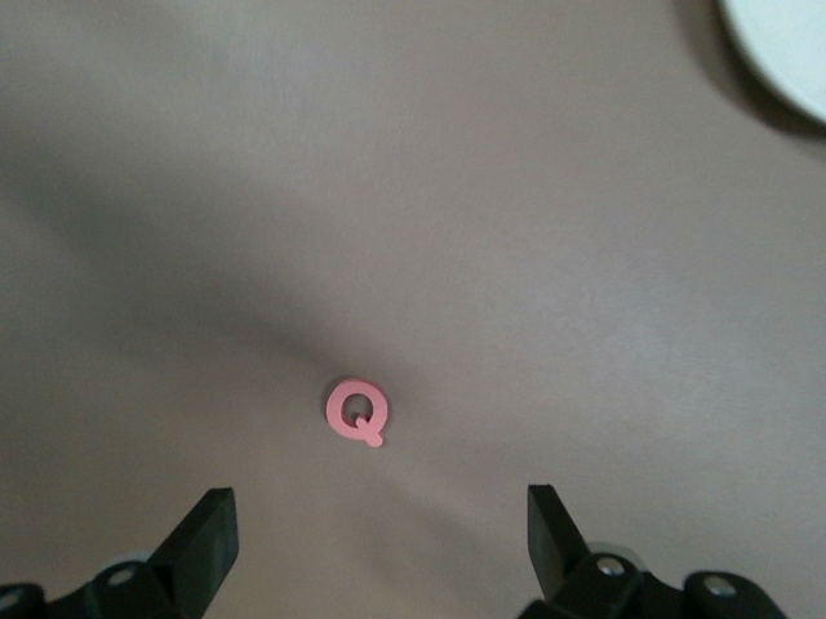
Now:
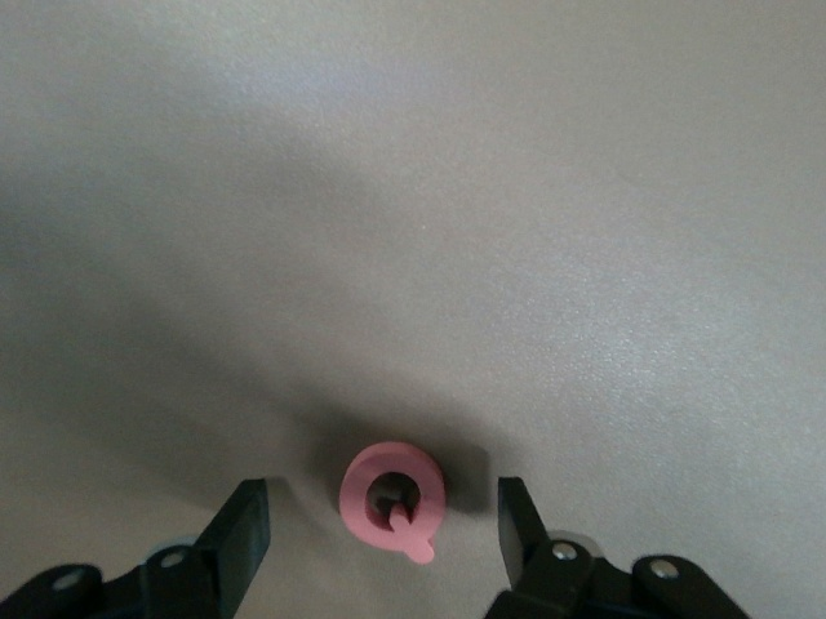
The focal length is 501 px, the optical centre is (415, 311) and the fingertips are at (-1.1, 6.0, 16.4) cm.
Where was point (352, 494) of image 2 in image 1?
[331, 405]
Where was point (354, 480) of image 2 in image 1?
[331, 397]
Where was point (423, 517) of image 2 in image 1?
[375, 419]
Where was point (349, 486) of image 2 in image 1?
[328, 401]
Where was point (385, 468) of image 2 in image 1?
[351, 392]
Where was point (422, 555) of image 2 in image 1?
[375, 441]
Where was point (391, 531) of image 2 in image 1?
[356, 428]
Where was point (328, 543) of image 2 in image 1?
[315, 432]
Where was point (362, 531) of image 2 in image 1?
[337, 428]
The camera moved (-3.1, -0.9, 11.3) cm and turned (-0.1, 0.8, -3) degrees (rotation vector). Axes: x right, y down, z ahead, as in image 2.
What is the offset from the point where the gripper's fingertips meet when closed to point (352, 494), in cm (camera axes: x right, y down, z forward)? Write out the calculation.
Match in image 1: (331, 405)
Lens distortion: small
Corrected for the turn = (331, 405) rotated by (0.1, -0.8, 3) degrees = (319, 400)
Parallax in y = 400 - 494 = -94 px
Pixels from centre = 400 - 311 = 89 px
Depth = (focal length * move down - pixels from centre * move ahead) / parallax = (501 * (-0.9) - 89 * 11.3) / (-94) = (-450.9 - 1005.7) / (-94) = -1456.6 / (-94) = 15.5 cm
Right of the camera = (x - centre x) * depth / focal length = (352 - 415) * 15.5 / 501 = -1.9 cm
Down from the camera = (y - centre y) * depth / focal length = (494 - 311) * 15.5 / 501 = 5.7 cm
Offset = (right, down, depth) - fingertips = (-1.9, 5.7, 15.5) - (-1.1, 6.0, 16.4) = (-0.8, -0.3, -0.9) cm
Between the fingers? yes
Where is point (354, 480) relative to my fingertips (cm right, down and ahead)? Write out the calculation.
Match in image 1: (331, 397)
Lens distortion: small
Corrected for the turn = (331, 397) rotated by (0.1, -0.8, 3) degrees = (319, 392)
Parallax in y = 392 - 480 = -88 px
Pixels from centre = 392 - 311 = 81 px
Depth = (focal length * move down - pixels from centre * move ahead) / parallax = (501 * (-0.9) - 81 * 11.3) / (-88) = (-450.9 - 915.3) / (-88) = -1366.2 / (-88) = 15.5 cm
Right of the camera = (x - centre x) * depth / focal length = (354 - 415) * 15.5 / 501 = -1.9 cm
Down from the camera = (y - centre y) * depth / focal length = (480 - 311) * 15.5 / 501 = 5.2 cm
Offset = (right, down, depth) - fingertips = (-1.9, 5.2, 15.5) - (-1.1, 6.0, 16.4) = (-0.8, -0.8, -0.9) cm
Between the fingers? yes
